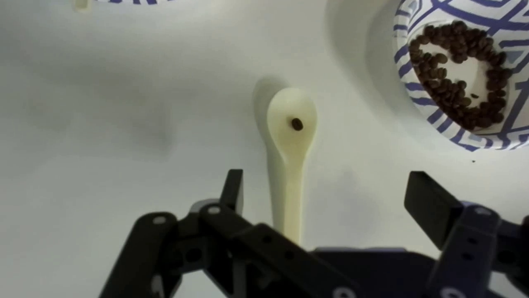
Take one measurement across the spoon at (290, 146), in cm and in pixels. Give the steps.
Physical span ≈ 10.2 cm
Edge pixels: (280, 79), (302, 218)
Span in pixels = √((302 - 280)² + (218 - 79)²) = 141 px
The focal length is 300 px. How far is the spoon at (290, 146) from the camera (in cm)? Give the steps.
Depth = focal length × physical span / span in pixels = 300 × 10.2 / 141 = 21.7 cm
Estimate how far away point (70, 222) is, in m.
0.176
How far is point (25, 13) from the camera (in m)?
0.195
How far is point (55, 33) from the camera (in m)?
0.196
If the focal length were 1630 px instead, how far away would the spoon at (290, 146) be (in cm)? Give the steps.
Depth = focal length × physical span / span in pixels = 1630 × 10.2 / 141 = 117.9 cm
